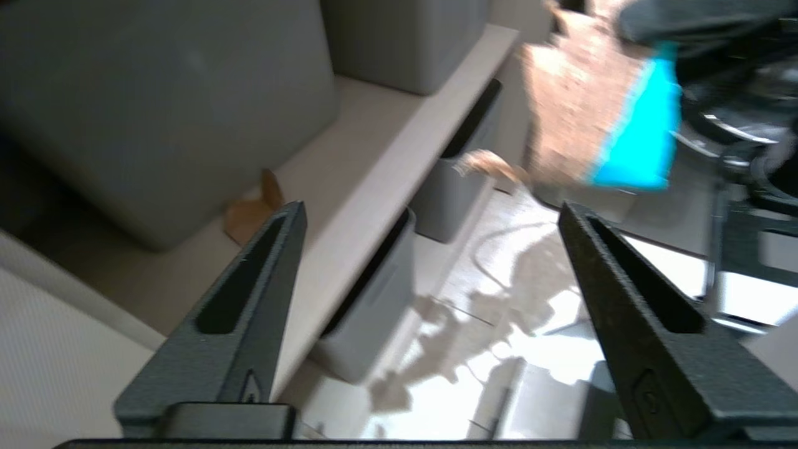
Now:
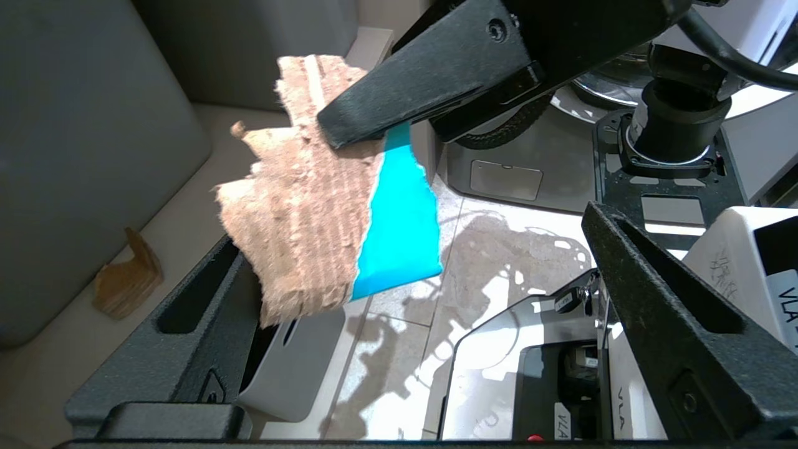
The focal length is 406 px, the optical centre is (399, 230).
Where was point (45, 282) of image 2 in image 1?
[194, 201]
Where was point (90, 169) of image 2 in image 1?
[249, 111]
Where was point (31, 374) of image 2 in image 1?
[168, 277]
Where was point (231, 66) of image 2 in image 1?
[375, 41]
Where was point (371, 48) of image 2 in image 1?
[496, 45]
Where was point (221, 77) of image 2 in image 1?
[361, 50]
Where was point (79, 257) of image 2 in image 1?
[221, 187]
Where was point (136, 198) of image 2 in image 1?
[273, 145]
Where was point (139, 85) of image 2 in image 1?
[301, 45]
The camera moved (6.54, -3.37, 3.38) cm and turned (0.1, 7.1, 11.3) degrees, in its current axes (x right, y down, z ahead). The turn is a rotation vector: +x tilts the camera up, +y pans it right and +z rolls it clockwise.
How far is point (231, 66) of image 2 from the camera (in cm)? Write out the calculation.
Same point in image 1: (375, 41)
Lens distortion: small
Without the rotation = (375, 41) rotated by (-0.1, -7.1, -11.3) degrees = (287, 51)
Disparity in x = 287 - 231 = 56 px
Pixels from centre = 287 - 399 = -112 px
Depth = (focal length * move right - pixels from centre * move ahead) / disparity = (406 * 6.54 - (-112) * 3.38) / 56 = (2655.24 - (-378.56)) / 56 = 3033.8 / 56 = 54.2 cm
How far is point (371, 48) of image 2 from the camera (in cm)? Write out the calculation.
Same point in image 1: (496, 45)
Lens distortion: small
Without the rotation = (496, 45) rotated by (-0.1, -7.1, -11.3) degrees = (407, 39)
Disparity in x = 407 - 371 = 36 px
Pixels from centre = 407 - 399 = 8 px
Depth = (focal length * move right - pixels from centre * move ahead) / disparity = (406 * 6.54 - 8 * 3.38) / 36 = (2655.24 - 27.04) / 36 = 2628.2 / 36 = 73.0 cm
